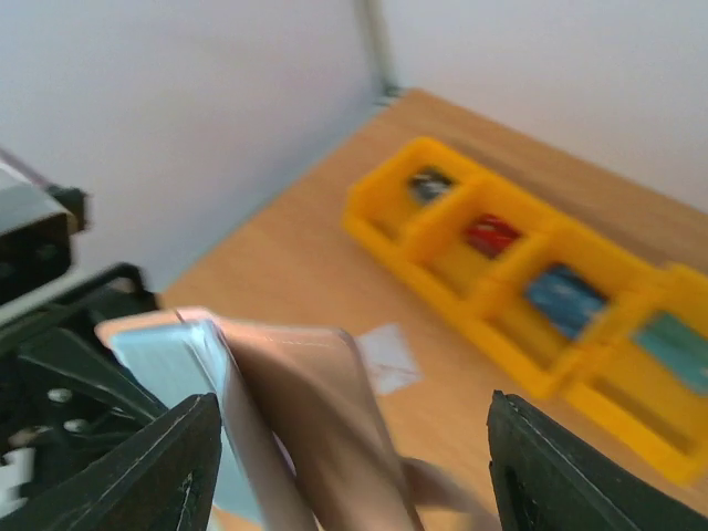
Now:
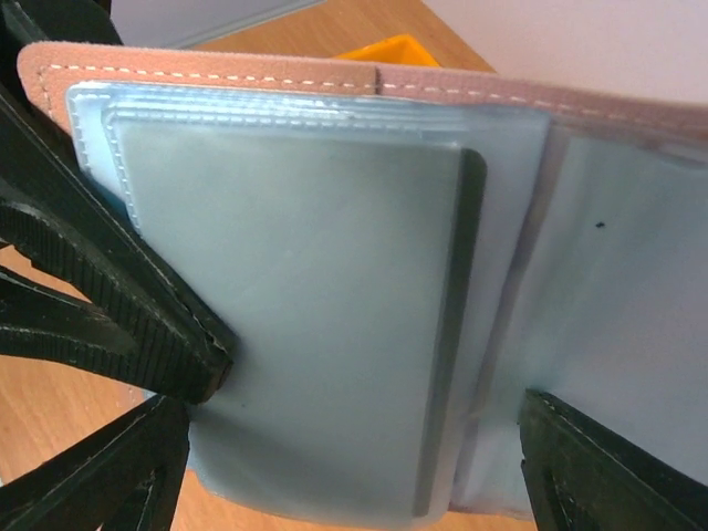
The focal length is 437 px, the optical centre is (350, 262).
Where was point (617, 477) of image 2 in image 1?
on the gripper
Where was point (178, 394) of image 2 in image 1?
on the gripper
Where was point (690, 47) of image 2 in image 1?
[649, 71]
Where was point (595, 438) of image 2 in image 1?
on the gripper
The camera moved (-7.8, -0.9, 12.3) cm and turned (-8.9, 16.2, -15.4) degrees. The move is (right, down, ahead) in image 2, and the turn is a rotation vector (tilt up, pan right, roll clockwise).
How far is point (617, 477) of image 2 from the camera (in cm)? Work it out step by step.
Same point in image 1: it moves with the camera, so can't triangulate
Depth ≈ 6.1 cm
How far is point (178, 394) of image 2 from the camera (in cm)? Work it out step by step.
Same point in image 1: it moves with the camera, so can't triangulate
Depth ≈ 8.1 cm
